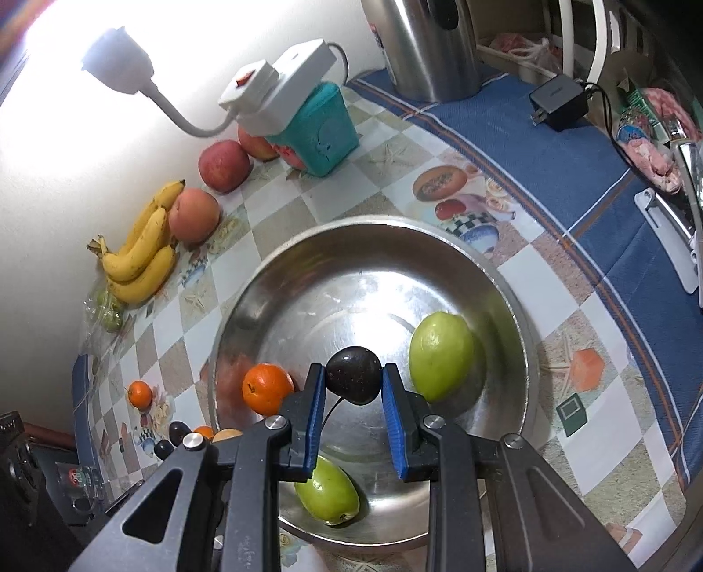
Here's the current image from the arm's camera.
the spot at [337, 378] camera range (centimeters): 11.6
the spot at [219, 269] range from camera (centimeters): 28.1
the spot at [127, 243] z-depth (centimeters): 30.9
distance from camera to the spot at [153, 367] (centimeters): 28.3
